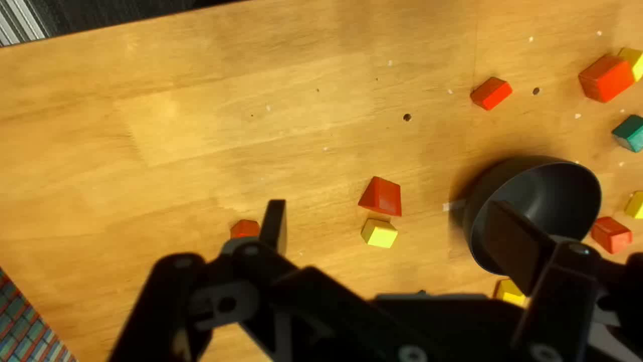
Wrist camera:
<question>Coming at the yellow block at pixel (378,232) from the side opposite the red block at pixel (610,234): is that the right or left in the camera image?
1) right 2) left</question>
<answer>2) left</answer>
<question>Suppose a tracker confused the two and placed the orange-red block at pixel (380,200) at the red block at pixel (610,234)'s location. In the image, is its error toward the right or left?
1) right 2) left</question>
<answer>1) right</answer>
